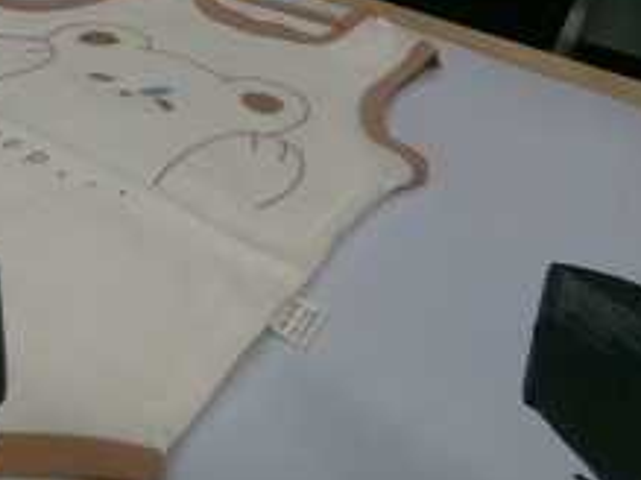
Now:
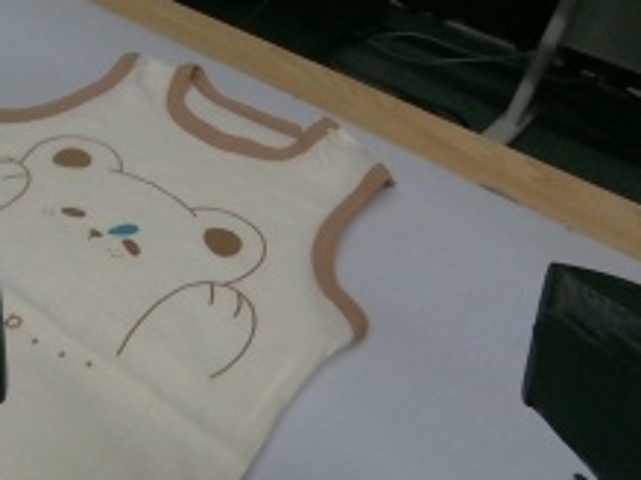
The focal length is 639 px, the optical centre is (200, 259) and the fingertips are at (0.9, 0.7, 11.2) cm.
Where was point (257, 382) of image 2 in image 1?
[310, 211]
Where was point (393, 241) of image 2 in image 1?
[446, 106]
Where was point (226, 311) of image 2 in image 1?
[271, 155]
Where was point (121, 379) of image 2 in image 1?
[159, 204]
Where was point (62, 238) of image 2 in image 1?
[91, 96]
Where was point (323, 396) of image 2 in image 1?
[385, 227]
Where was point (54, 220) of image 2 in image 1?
[80, 83]
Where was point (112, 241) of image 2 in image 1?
[144, 99]
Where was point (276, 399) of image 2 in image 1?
[334, 224]
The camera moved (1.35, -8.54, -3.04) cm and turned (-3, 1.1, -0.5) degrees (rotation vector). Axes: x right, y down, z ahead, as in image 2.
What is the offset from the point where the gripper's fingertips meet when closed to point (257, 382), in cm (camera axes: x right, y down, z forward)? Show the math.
Same point in image 1: (310, 211)
Lens distortion: small
Corrected for the turn = (310, 211) rotated by (3, -1.1, 0.5) degrees = (299, 178)
Parallax in y = 178 - 382 = -204 px
Pixels from centre = 178 - 259 = -81 px
Depth = (focal length * move down - pixels from centre * move ahead) / parallax = (639 * (-8.54) - (-81) * (-3.04)) / (-204) = (-5457.06 - 246.24) / (-204) = -5703.3 / (-204) = 28.0 cm
Right of the camera = (x - centre x) * depth / focal length = (257 - 200) * 28.0 / 639 = 2.5 cm
Down from the camera = (y - centre y) * depth / focal length = (382 - 259) * 28.0 / 639 = 5.4 cm
From the fingertips = (right, down, depth) - fingertips = (2.5, 5.4, 28.0) - (0.9, 0.7, 11.2) = (1.6, 4.7, 16.8) cm
Is that point where the fingertips would close? no
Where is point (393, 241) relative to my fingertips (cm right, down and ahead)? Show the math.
Same point in image 1: (446, 106)
Lens distortion: small
Corrected for the turn = (446, 106) rotated by (3, -1.1, 0.5) degrees = (437, 74)
Parallax in y = 74 - 241 = -167 px
Pixels from centre = 74 - 259 = -185 px
Depth = (focal length * move down - pixels from centre * move ahead) / parallax = (639 * (-8.54) - (-185) * (-3.04)) / (-167) = (-5457.06 - 562.4) / (-167) = -6019.46 / (-167) = 36.0 cm
Right of the camera = (x - centre x) * depth / focal length = (393 - 200) * 36.0 / 639 = 10.9 cm
Down from the camera = (y - centre y) * depth / focal length = (241 - 259) * 36.0 / 639 = -1.0 cm
From the fingertips = (right, down, depth) - fingertips = (10.9, -1.0, 36.0) - (0.9, 0.7, 11.2) = (10.0, -1.7, 24.8) cm
Is that point where the fingertips would close? no
